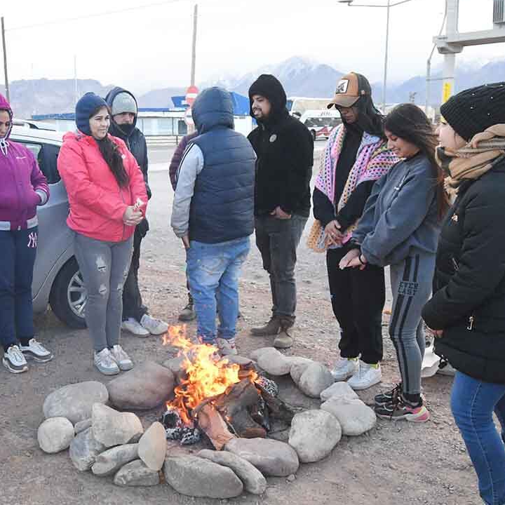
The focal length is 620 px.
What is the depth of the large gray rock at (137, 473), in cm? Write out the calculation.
Opposite edges: (113, 477), (161, 477)
True size: about 25.1 cm
Apparent size = 161 - 113 = 48 px
Depth = focal length * true size / apparent size = 620 * 25.1 / 48 = 324.2 cm
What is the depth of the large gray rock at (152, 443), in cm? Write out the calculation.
Opposite edges: (156, 421), (156, 471)
True size: about 26.6 cm
Apparent size = 471 - 421 = 50 px
Depth = focal length * true size / apparent size = 620 * 26.6 / 50 = 329.8 cm
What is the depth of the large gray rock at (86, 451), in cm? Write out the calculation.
Opposite edges: (74, 435), (93, 463)
True size: about 18.5 cm
Apparent size = sqrt((93 - 74)^2 + (463 - 435)^2) = 34 px
Depth = focal length * true size / apparent size = 620 * 18.5 / 34 = 337.4 cm
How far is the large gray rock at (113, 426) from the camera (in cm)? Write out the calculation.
Opposite edges: (90, 427), (143, 427)
True size: about 30.1 cm
Apparent size = 143 - 90 = 53 px
Depth = focal length * true size / apparent size = 620 * 30.1 / 53 = 352.1 cm
